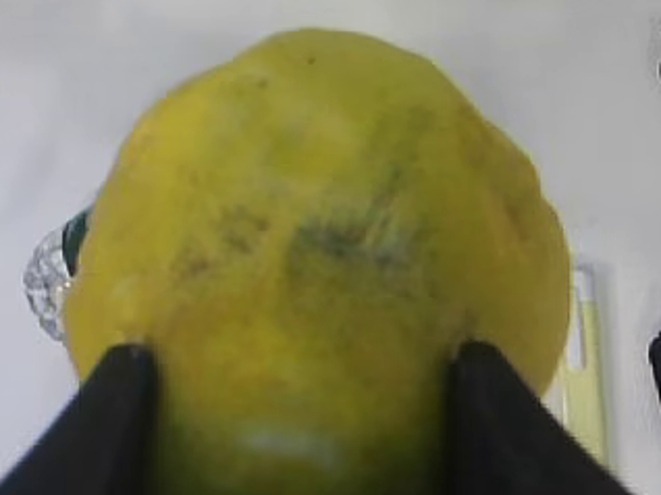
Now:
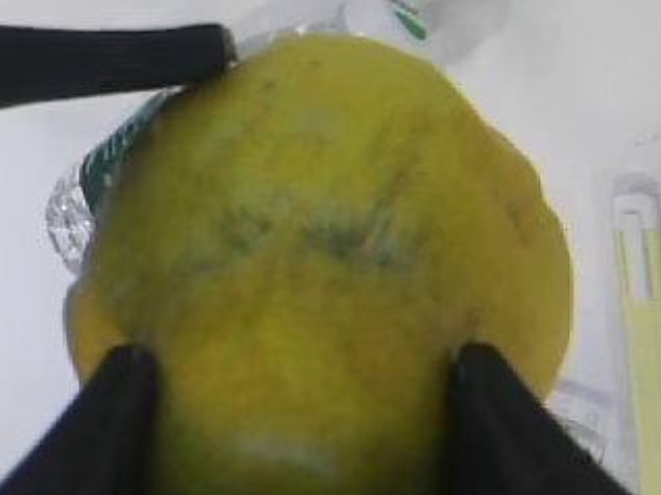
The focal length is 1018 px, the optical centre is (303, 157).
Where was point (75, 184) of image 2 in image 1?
[55, 248]
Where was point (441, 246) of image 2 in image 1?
moved
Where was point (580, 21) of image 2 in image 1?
[527, 117]
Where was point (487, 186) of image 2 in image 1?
moved
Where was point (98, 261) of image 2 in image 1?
moved
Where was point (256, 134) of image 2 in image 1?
moved
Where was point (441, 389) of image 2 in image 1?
on the gripper
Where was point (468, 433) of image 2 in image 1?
on the gripper
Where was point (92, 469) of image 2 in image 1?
on the gripper
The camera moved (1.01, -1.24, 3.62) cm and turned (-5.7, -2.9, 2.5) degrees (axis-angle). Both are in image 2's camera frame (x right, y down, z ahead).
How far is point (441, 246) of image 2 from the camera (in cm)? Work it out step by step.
Same point in image 1: it moved, so can't triangulate
Depth by eye ≈ 11.6 cm
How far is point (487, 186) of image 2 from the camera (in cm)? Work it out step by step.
Same point in image 1: it moved, so can't triangulate
Depth by eye ≈ 12.6 cm
